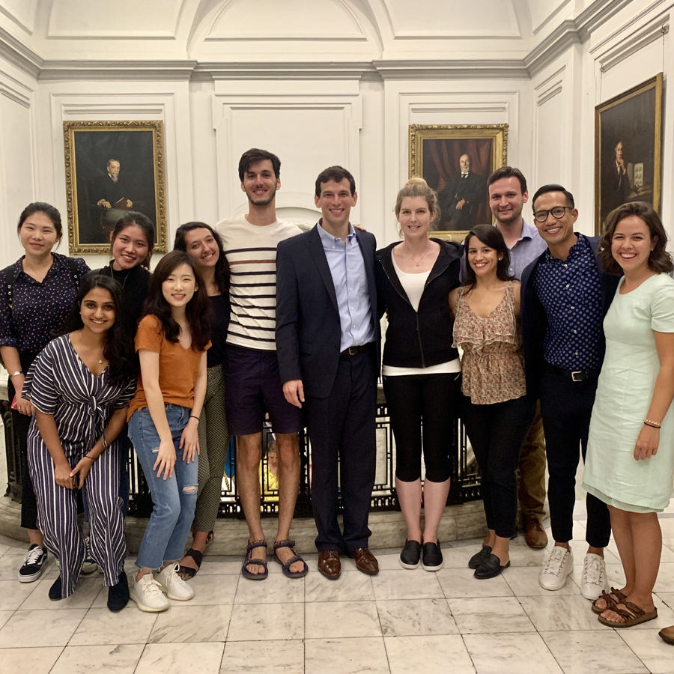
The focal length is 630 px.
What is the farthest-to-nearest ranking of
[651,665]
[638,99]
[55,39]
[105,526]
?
[55,39]
[638,99]
[105,526]
[651,665]

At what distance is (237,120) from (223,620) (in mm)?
8151

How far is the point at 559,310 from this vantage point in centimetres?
321

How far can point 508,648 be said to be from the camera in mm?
2889

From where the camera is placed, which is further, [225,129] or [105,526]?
[225,129]

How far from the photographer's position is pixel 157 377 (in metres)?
3.21

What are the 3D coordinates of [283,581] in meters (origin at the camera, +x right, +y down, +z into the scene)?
(-0.30, 1.39, 3.57)

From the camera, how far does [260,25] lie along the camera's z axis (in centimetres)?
966

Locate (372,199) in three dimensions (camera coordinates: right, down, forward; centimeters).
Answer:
(56, -218, 1002)

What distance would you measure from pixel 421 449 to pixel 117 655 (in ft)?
6.41

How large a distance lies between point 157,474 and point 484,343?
184 centimetres

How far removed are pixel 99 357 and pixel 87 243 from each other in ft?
23.4

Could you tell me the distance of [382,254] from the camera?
3641mm

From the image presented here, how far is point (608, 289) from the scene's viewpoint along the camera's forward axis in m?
3.10

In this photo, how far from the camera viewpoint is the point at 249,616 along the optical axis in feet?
10.5

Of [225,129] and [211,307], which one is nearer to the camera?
[211,307]

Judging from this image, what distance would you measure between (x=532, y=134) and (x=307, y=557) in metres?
8.15

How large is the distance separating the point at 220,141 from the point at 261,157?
6597 mm

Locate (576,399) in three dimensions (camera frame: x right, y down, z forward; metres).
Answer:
(1.22, 0.32, 3.21)

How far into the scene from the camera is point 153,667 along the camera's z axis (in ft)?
9.09

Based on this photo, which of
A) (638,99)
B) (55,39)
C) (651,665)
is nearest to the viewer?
(651,665)

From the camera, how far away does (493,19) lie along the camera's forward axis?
9.73 m

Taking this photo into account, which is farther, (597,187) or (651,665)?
(597,187)
